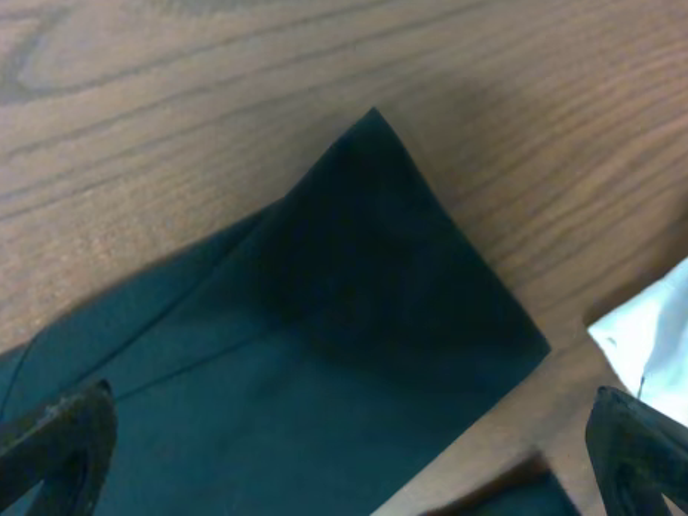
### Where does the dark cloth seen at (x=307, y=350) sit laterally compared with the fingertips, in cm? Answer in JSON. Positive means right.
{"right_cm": -1.7}

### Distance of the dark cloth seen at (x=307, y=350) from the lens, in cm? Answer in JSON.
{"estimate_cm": 18.1}

